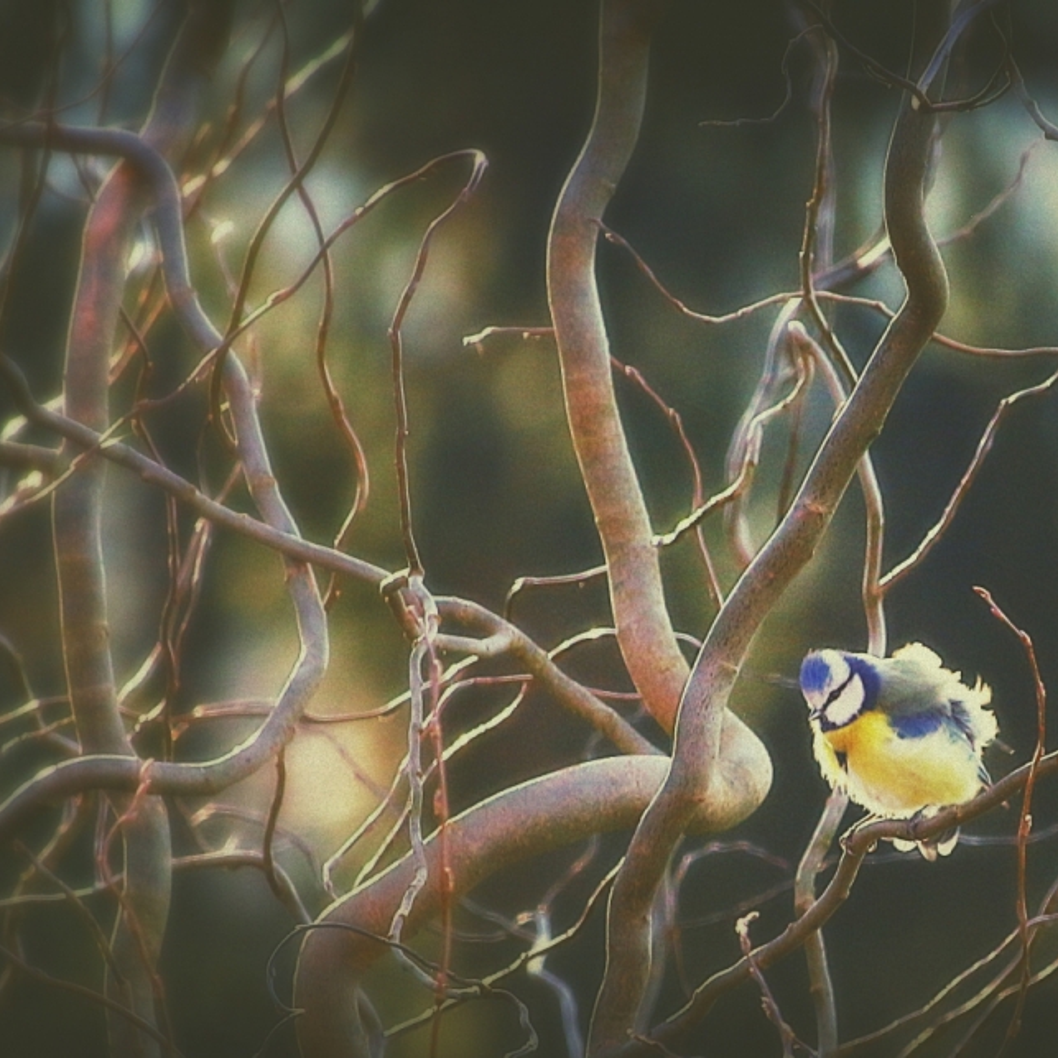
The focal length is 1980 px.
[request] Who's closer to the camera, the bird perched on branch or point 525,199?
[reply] the bird perched on branch
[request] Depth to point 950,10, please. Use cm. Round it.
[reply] 64 cm
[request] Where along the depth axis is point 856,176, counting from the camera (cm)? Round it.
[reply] 91 cm
